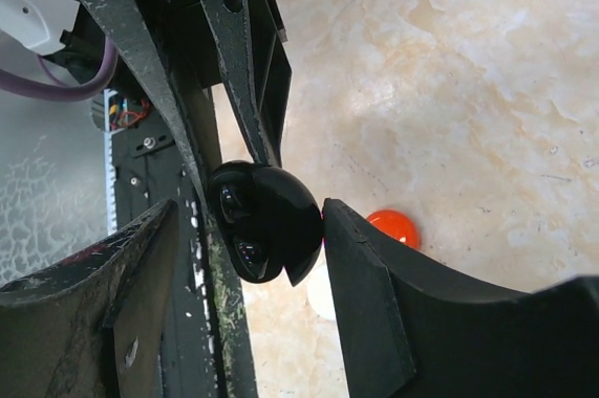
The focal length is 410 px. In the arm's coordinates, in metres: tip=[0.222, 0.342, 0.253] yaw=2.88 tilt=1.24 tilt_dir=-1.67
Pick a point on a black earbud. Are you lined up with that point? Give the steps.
Black earbud: pixel (269, 216)
Spot straight below the gripper: (252, 206)
Error right in the picture ≈ 0.006 m
Error up in the picture ≈ -0.005 m
Picture right, in the arm's axes = (cos(yaw), sin(yaw)) = (cos(2.88), sin(2.88)) = (-0.966, 0.259)
Picture up, in the arm's axes = (-sin(yaw), cos(yaw)) = (-0.259, -0.966)
Move = error right × picture right + error up × picture up = 0.006 × (-0.966, 0.259) + (-0.005) × (-0.259, -0.966) = (-0.005, 0.006) m
New position = tip + move = (0.222, 0.342) + (-0.005, 0.006) = (0.217, 0.348) m
Length of the move = √((-0.005)² + 0.006²) = 0.008 m
Lined up (within 0.02 m)? 0.008 < 0.02, so yes
